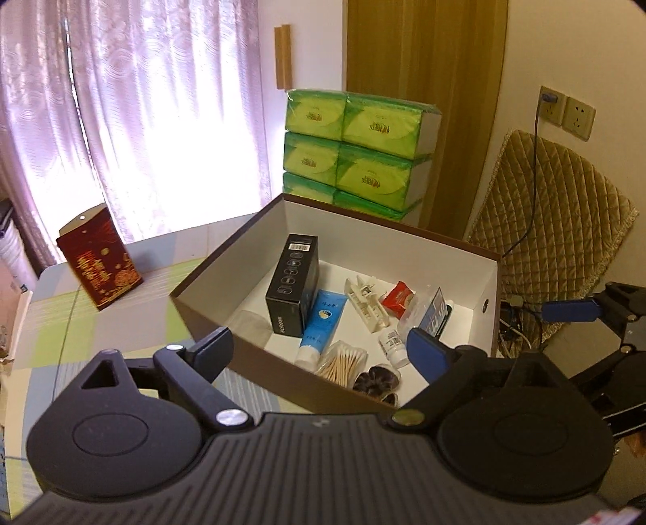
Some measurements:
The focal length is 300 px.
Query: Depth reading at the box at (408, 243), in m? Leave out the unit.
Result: 0.397
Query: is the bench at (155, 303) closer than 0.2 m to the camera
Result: Nope
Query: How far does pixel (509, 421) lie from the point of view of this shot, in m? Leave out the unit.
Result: 0.051
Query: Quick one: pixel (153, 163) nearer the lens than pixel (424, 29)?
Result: Nope
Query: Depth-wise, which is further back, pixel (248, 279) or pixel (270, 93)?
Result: pixel (270, 93)
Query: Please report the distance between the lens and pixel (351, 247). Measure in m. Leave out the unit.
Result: 0.453
